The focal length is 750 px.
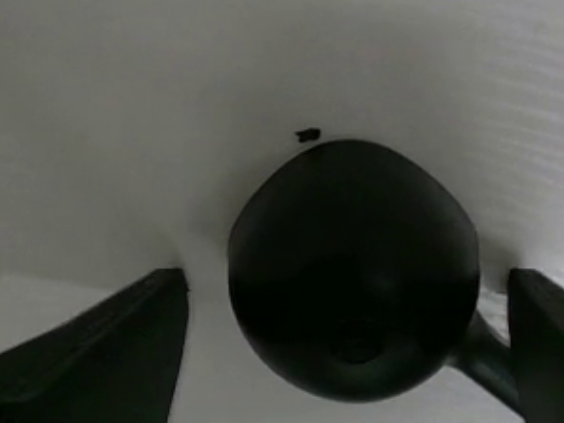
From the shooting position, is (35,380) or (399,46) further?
(399,46)

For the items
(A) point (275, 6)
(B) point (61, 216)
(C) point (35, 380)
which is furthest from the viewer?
(B) point (61, 216)

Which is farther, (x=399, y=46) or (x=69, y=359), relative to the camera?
(x=399, y=46)

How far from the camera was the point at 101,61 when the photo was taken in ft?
0.449

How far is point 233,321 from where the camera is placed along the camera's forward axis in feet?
0.520

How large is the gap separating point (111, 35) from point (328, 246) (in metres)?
0.053

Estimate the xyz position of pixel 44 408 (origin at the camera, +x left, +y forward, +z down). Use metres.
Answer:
(0.027, 0.089, 0.023)

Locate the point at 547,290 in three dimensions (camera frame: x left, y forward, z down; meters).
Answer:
(-0.044, 0.120, 0.013)

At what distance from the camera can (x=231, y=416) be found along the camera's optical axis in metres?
0.170

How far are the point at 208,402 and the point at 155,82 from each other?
73mm

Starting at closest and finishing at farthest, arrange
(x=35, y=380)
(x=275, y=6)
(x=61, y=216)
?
(x=35, y=380), (x=275, y=6), (x=61, y=216)

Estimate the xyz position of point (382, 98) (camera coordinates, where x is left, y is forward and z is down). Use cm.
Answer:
(-1.8, 13.4, -2.1)

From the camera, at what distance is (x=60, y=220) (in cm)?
15.2

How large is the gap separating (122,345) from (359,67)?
6.2 cm

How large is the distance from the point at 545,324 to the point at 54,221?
0.095 m

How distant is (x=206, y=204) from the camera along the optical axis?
14.7cm

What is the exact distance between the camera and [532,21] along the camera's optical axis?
12.6 cm

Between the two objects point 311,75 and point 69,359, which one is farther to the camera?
point 311,75

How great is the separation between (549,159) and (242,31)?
6.1 centimetres

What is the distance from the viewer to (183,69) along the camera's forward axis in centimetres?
13.6

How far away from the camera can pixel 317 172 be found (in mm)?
132

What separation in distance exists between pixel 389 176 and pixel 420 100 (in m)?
0.015

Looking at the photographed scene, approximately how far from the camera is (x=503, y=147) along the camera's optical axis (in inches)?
5.36
